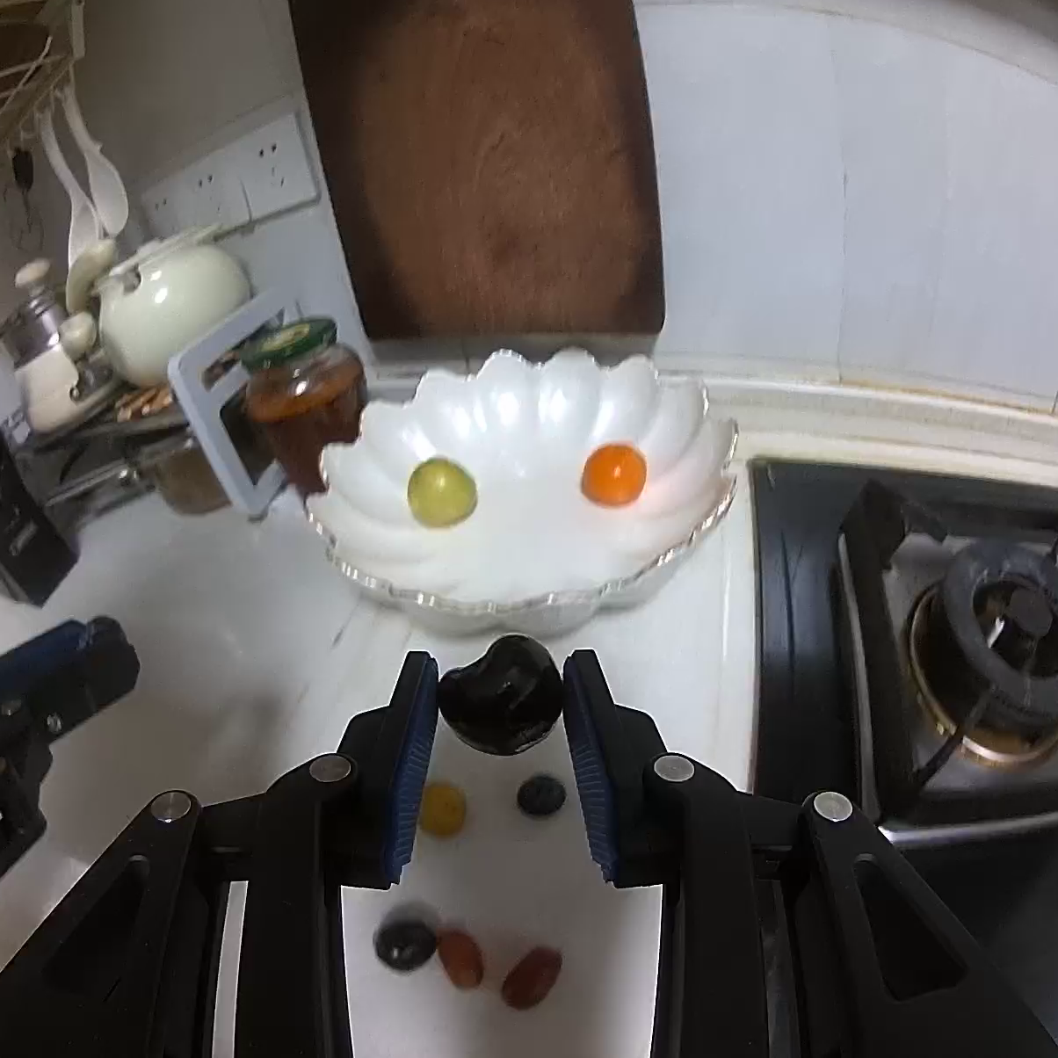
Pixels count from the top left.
A gripper closing on the yellow-green round fruit @ [440, 492] needs an opening of about 48mm.
The physical width of the orange round fruit @ [614, 474] comes out to 45mm.
Looking through the camera, the orange round fruit @ [614, 474] is about 355mm away.
